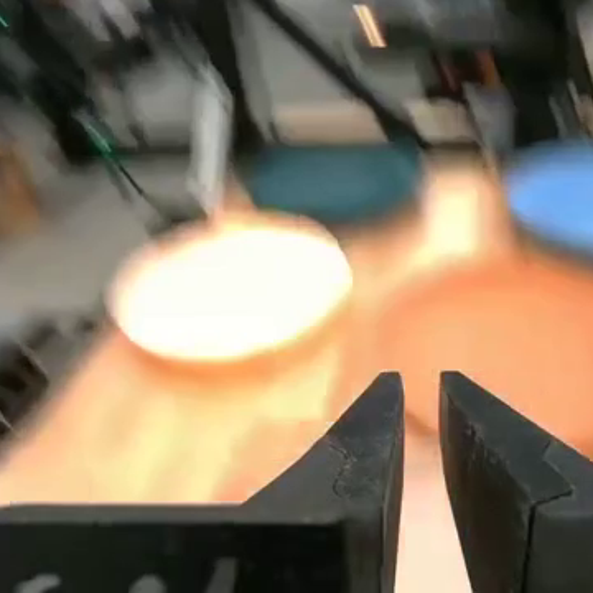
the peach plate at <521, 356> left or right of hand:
right
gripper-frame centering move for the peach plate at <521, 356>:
right by 8.6 cm; down by 10.5 cm
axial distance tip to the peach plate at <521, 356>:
22.5 cm
